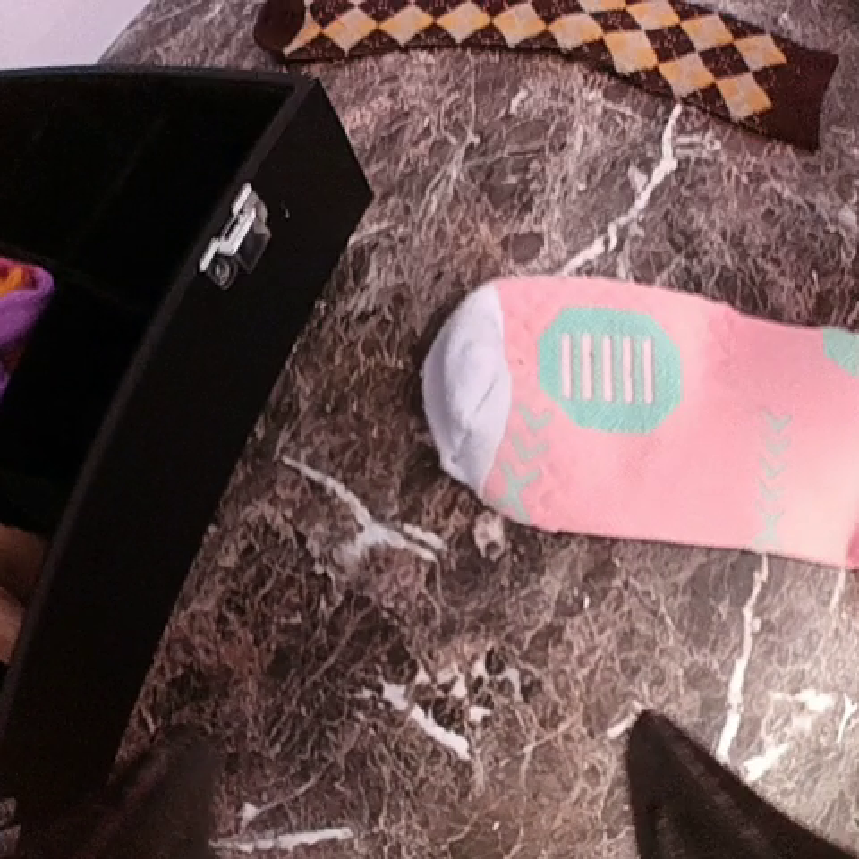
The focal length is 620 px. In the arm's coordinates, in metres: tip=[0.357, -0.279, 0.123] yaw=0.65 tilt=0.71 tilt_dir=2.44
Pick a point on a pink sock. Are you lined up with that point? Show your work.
Pink sock: pixel (598, 407)
Where the gripper would land if lowered straight down: (481, 675)
Offset right in the picture ≈ 0.044 m
Offset up in the picture ≈ 0.087 m
Picture right, in the arm's axes = (cos(yaw), sin(yaw)) = (cos(0.65), sin(0.65)) = (0.796, 0.605)
Picture up, in the arm's axes = (-sin(yaw), cos(yaw)) = (-0.605, 0.796)
Move = offset right × picture right + offset up × picture up = 0.044 × (0.796, 0.605) + 0.087 × (-0.605, 0.796) = (-0.018, 0.096) m
Goal = tip + move = (0.357, -0.279) + (-0.018, 0.096) = (0.339, -0.183) m
Length of the move = √((-0.018)² + 0.096²) = 0.098 m
Lined up (within 0.02 m)? 0.098 ≥ 0.02, so no
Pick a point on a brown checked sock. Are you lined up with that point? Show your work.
Brown checked sock: pixel (686, 52)
Where the gripper would land if lowered straight down: (481, 675)
Offset right in the picture ≈ 0.117 m
Offset up in the picture ≈ 0.263 m
Picture right, in the arm's axes = (cos(yaw), sin(yaw)) = (cos(0.65), sin(0.65)) = (0.796, 0.605)
Picture up, in the arm's axes = (-sin(yaw), cos(yaw)) = (-0.605, 0.796)
Move = offset right × picture right + offset up × picture up = 0.117 × (0.796, 0.605) + 0.263 × (-0.605, 0.796) = (-0.066, 0.280) m
Goal = tip + move = (0.357, -0.279) + (-0.066, 0.280) = (0.291, 0.001) m
Length of the move = √((-0.066)² + 0.280²) = 0.288 m
Lined up (within 0.02 m)? 0.288 ≥ 0.02, so no
